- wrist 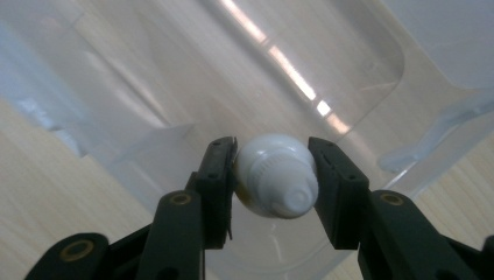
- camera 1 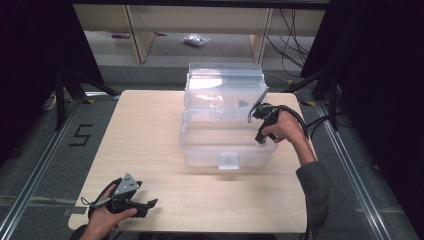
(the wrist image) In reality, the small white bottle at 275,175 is 1.1 inches wide.
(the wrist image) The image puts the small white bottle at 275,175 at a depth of 3.0 inches.
